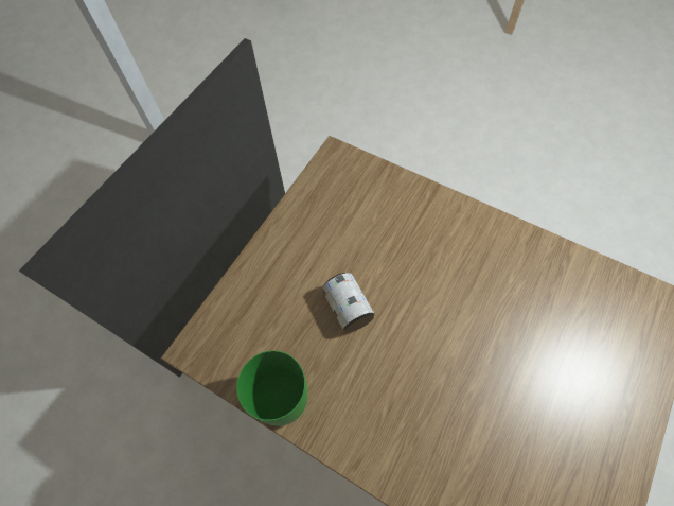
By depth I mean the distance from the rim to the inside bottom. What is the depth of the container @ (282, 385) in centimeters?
12
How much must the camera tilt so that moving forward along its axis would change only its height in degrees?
27
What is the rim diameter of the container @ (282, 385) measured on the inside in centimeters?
12
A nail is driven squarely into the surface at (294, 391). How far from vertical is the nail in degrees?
0
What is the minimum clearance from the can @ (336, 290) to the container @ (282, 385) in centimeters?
12
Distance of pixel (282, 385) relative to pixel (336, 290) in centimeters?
22
